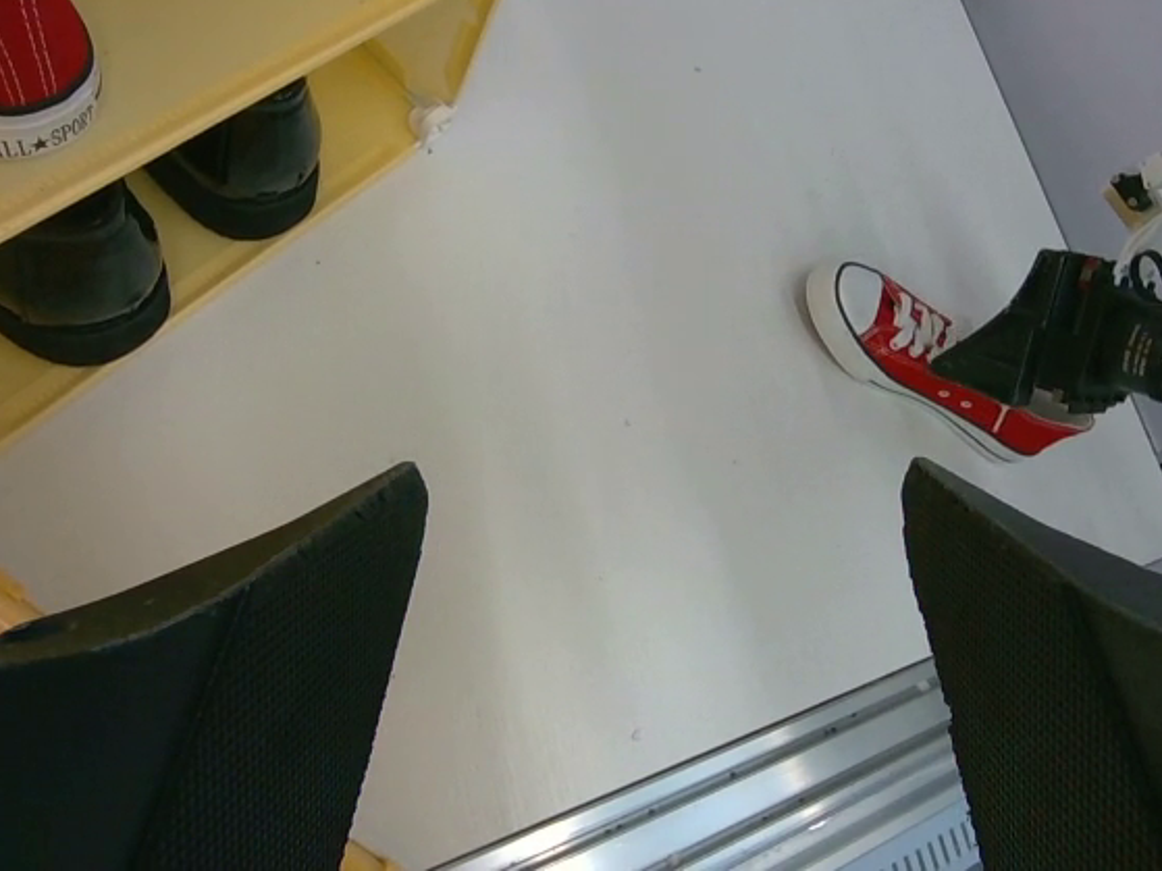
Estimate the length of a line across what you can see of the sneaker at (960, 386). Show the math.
True size ≈ 23.2 cm
Opposite edges: (807, 284), (1049, 446)
Size in the image = √((1049 − 807)² + (446 − 284)²) = 291 px
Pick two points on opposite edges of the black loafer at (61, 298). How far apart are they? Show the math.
True size ≈ 8.1 cm
Opposite edges: (2, 331), (159, 246)
Size in the image = √((159 − 2)² + (331 − 246)²) = 179 px
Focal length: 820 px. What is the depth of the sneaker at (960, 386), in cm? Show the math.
Distance = focal length × true size ÷ size in the image = 820 × 23.2 ÷ 291 = 65.4 cm
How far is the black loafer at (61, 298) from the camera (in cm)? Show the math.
Distance = focal length × true size ÷ size in the image = 820 × 8.1 ÷ 179 = 37.1 cm
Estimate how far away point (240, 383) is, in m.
0.44
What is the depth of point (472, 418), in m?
0.49
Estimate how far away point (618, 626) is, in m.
0.49
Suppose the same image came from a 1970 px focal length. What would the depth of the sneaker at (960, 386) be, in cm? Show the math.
Distance = focal length × true size ÷ size in the image = 1970 × 23.2 ÷ 291 = 157.1 cm
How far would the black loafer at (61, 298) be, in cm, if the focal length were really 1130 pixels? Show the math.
Distance = focal length × true size ÷ size in the image = 1130 × 8.1 ÷ 179 = 51.1 cm
